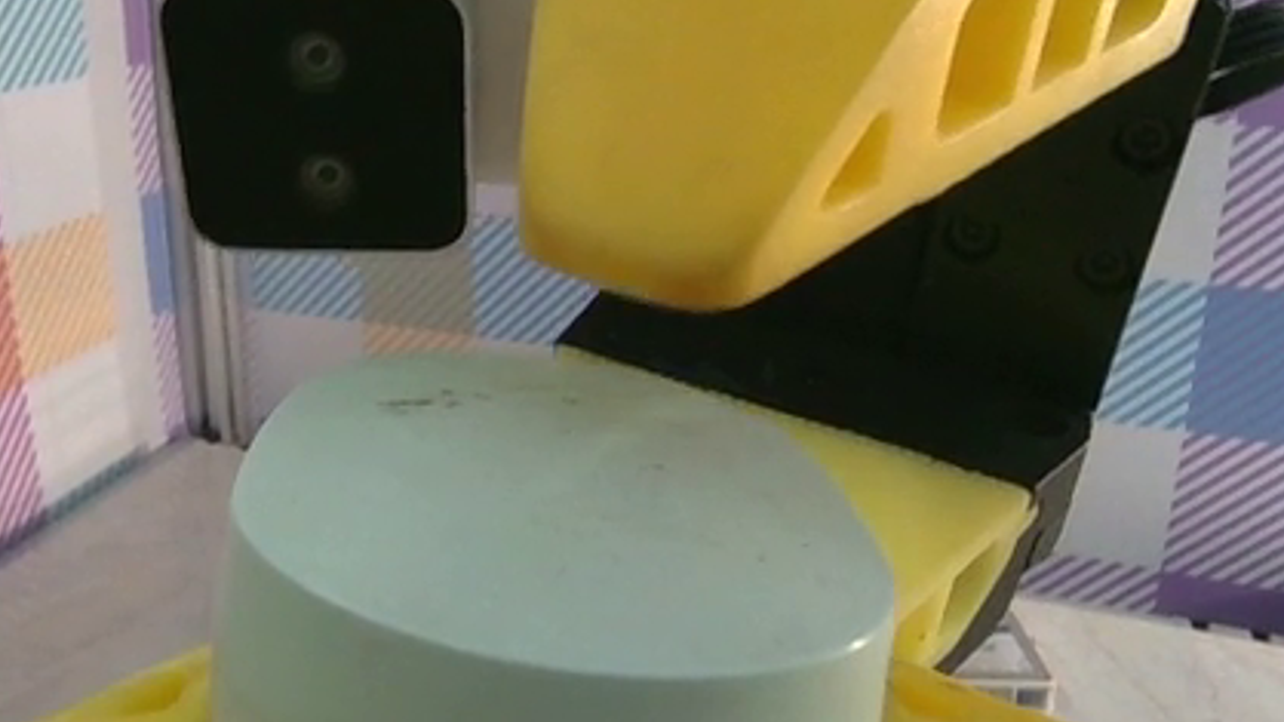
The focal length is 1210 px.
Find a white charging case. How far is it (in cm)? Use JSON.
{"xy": [554, 619], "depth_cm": 5.5}
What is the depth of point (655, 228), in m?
0.073
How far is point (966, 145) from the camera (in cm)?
8.4
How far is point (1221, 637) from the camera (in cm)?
61.6
